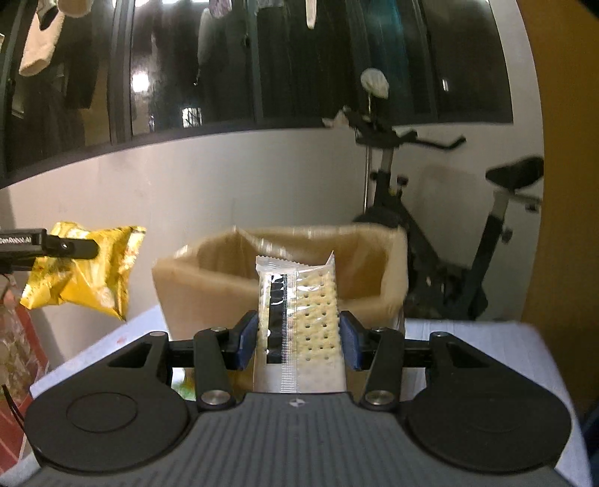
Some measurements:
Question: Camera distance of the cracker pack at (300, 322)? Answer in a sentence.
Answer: The cracker pack at (300, 322) sits 12.9 centimeters from the camera.

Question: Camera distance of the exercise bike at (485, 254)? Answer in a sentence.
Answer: The exercise bike at (485, 254) sits 85.4 centimeters from the camera.

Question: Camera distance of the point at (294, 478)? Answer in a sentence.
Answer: The point at (294, 478) sits 3.5 centimeters from the camera.

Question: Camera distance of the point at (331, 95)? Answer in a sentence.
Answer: The point at (331, 95) sits 155.5 centimeters from the camera.

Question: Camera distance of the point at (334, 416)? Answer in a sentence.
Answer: The point at (334, 416) sits 5.1 centimeters from the camera.

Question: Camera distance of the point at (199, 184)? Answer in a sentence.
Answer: The point at (199, 184) sits 120.2 centimeters from the camera.

